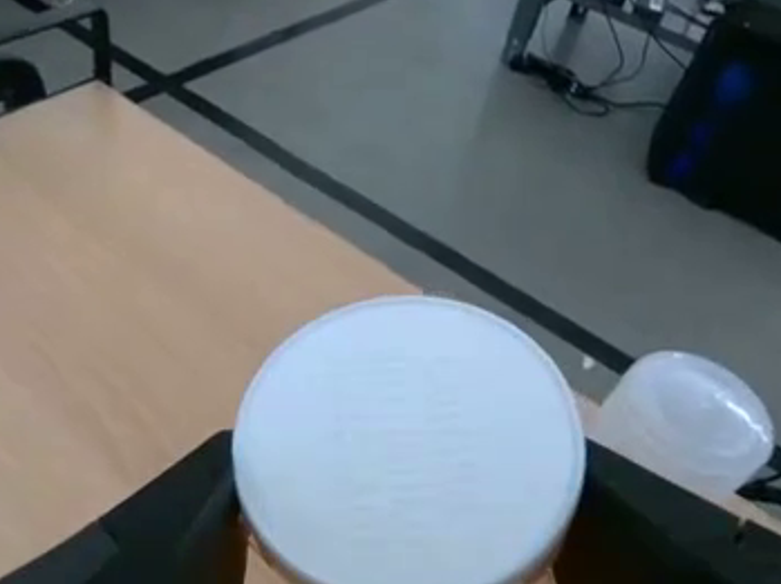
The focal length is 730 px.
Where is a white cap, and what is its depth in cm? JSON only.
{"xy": [408, 448], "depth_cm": 9.1}
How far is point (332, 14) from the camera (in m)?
2.638
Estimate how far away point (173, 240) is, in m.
0.250
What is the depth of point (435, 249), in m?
1.829
